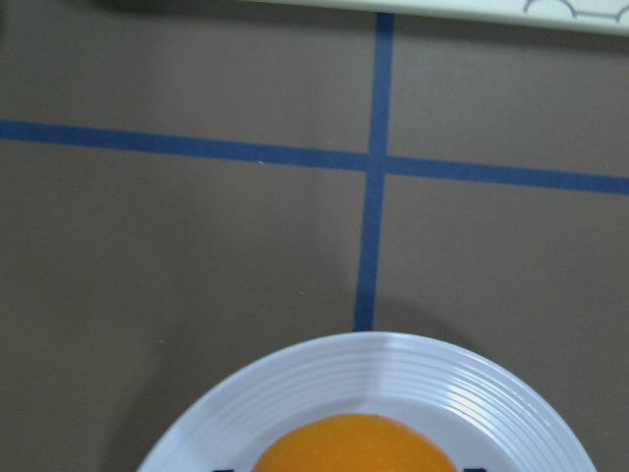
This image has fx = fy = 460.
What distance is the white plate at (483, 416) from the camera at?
8.5 inches

